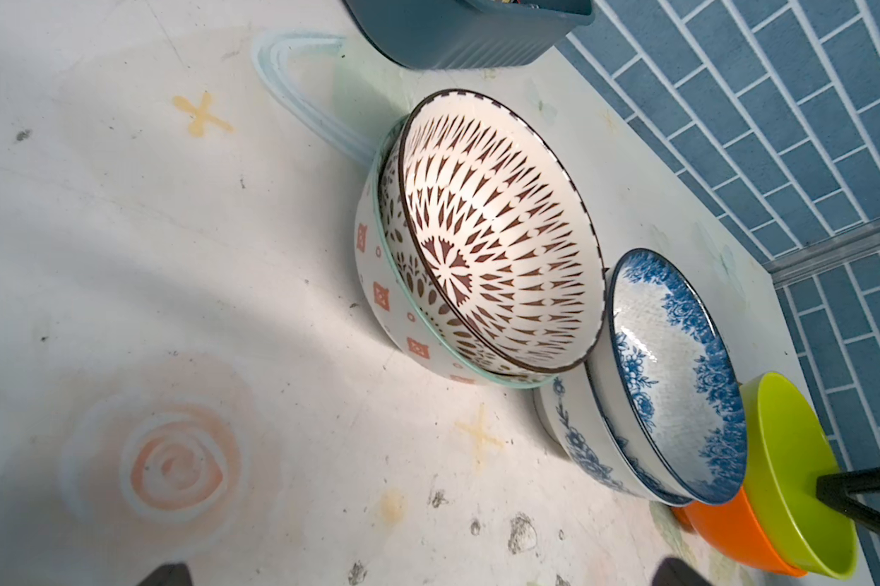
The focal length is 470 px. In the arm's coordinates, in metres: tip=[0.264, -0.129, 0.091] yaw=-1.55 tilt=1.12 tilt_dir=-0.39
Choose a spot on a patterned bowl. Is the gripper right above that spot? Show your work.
Patterned bowl: pixel (378, 285)
Going straight down, the gripper lands at: (252, 569)
Error right in the image ≈ 0.017 m
Error up in the image ≈ 0.086 m
Image right, in the arm's axes = (cos(yaw), sin(yaw)) = (cos(-1.55), sin(-1.55)) = (0.021, -1.000)
Image up, in the arm's axes = (-sin(yaw), cos(yaw)) = (1.000, 0.021)
Move = error right × image right + error up × image up = 0.017 × (0.021, -1.000) + 0.086 × (1.000, 0.021) = (0.086, -0.015) m
Goal = tip + move = (0.264, -0.129) + (0.086, -0.015) = (0.350, -0.144) m
Distance to move = √(0.086² + (-0.015)²) = 0.087 m
Lined up (within 0.02 m)? 0.087 ≥ 0.02, so no
